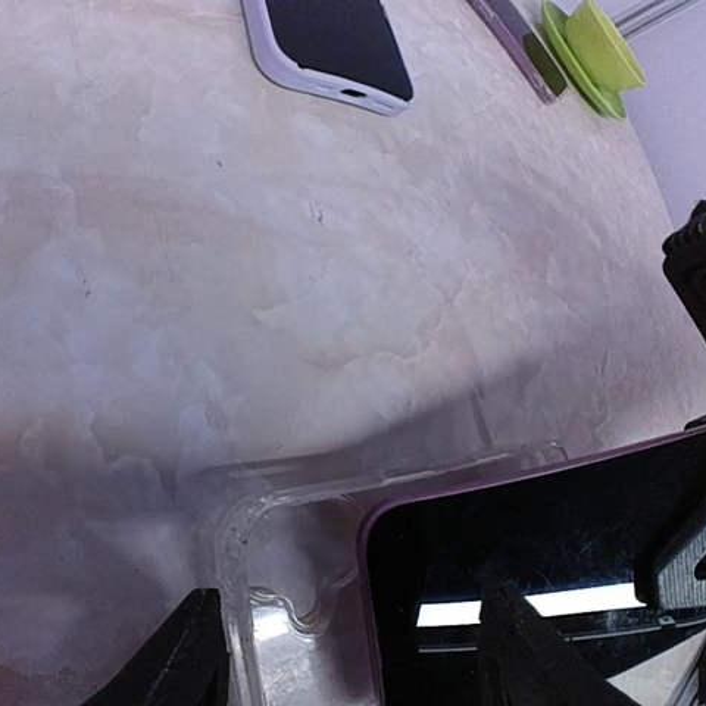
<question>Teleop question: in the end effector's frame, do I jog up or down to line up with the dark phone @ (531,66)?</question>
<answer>Up</answer>
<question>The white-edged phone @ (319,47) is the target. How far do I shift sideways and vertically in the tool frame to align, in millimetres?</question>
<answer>10 millimeters left, 114 millimeters up</answer>
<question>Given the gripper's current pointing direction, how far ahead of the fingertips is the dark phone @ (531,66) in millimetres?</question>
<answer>321 millimeters</answer>
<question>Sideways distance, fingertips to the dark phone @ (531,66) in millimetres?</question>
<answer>136 millimeters right</answer>
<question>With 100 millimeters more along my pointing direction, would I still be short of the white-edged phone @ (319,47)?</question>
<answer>Yep</answer>
